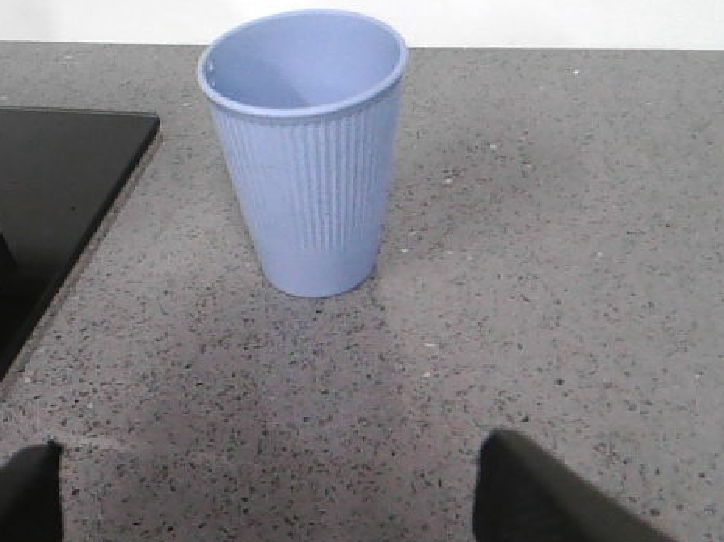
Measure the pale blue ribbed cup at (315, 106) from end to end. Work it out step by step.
Real size ≈ 12.1 cm
Opposite edges: (285, 13), (371, 272)
Apparent size = sqrt((371 - 285)^2 + (272 - 13)^2) = 273 px
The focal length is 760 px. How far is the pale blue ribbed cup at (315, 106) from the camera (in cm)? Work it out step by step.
Distance = focal length * real size / apparent size = 760 * 12.1 / 273 = 33.7 cm
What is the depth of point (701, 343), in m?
0.31
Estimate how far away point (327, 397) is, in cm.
31.3
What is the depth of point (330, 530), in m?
0.27
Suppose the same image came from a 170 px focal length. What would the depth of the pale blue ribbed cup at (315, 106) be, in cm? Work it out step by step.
Distance = focal length * real size / apparent size = 170 * 12.1 / 273 = 7.5 cm
